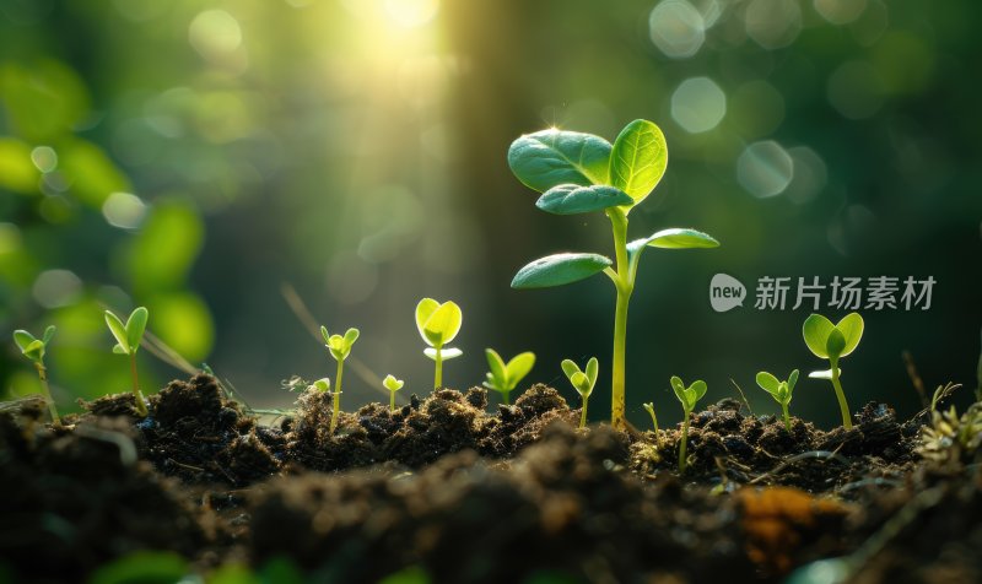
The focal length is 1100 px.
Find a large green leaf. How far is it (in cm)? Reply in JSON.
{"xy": [560, 158], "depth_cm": 38.0}
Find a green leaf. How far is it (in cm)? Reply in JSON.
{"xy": [581, 199], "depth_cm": 34.0}
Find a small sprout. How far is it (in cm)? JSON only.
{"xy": [834, 350], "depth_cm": 37.6}
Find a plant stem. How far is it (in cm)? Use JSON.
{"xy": [620, 317], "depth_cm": 38.0}
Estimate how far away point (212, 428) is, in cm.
37.7
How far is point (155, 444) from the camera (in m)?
0.366
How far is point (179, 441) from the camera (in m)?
0.369
